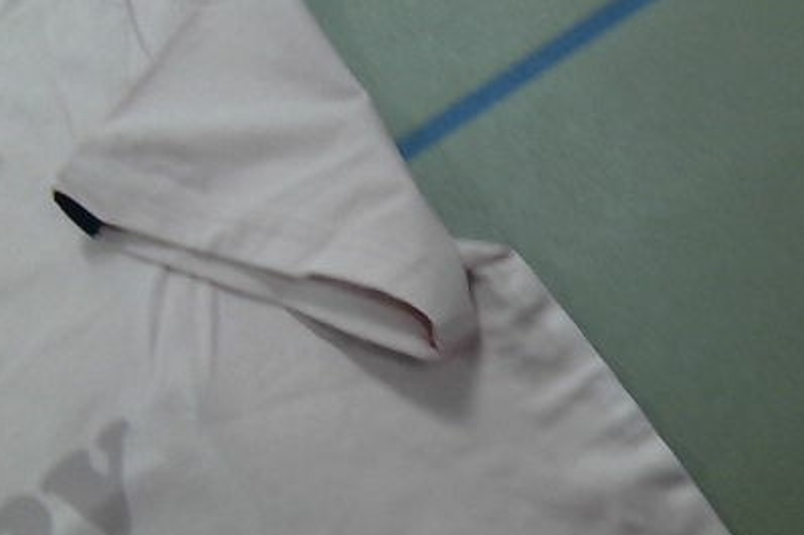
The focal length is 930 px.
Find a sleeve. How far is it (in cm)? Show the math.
Location: (247, 170)
Edge pixels: (133, 254), (375, 112)
Apparent size = √((375 − 133)² + (254 − 112)²) = 281 px
Physical size ≈ 10.3 cm
Depth = focal length × physical size ÷ apparent size = 930 × 10.3 ÷ 281 = 34.1 cm
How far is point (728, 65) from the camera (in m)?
0.324
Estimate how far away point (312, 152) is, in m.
0.339
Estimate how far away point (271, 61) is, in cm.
35.9
